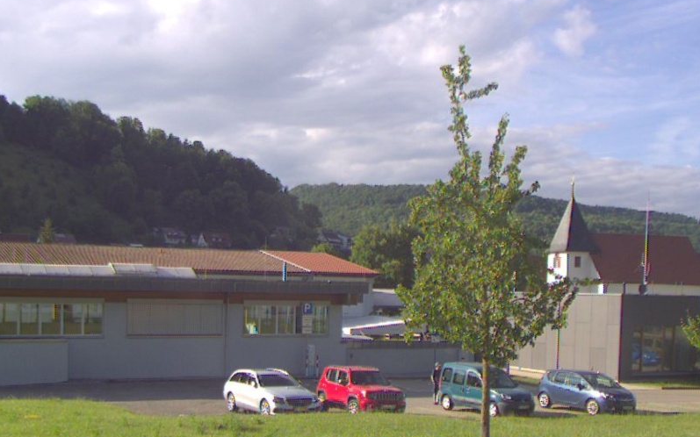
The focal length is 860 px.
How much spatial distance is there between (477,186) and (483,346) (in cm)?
292

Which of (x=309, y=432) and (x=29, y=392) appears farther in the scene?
(x=29, y=392)

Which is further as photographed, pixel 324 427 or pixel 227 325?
pixel 227 325

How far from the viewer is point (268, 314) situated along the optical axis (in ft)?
172

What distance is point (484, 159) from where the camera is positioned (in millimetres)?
17021

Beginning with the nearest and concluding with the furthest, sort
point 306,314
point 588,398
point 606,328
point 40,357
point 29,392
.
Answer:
point 29,392 < point 588,398 < point 40,357 < point 306,314 < point 606,328

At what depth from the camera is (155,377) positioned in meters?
37.7

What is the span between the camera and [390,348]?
158ft

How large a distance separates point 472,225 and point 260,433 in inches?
223

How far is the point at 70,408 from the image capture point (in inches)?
885

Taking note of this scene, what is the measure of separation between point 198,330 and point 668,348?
29630 mm

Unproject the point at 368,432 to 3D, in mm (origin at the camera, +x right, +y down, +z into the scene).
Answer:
(388, 4336, 18140)

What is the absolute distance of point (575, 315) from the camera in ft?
180

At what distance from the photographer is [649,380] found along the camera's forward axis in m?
49.0

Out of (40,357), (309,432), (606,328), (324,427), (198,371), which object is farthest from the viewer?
(606,328)

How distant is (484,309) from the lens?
17.0 metres

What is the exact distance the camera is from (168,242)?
67193 millimetres

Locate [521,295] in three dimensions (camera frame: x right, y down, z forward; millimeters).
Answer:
(3038, 1349, 15985)

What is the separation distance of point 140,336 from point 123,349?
1066 millimetres

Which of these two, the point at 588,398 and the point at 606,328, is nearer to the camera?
the point at 588,398

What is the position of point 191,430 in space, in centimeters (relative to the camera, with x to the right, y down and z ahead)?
(-340, 437, 1804)

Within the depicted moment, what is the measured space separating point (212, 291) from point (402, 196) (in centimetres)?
2563

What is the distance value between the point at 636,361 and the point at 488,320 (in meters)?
39.6
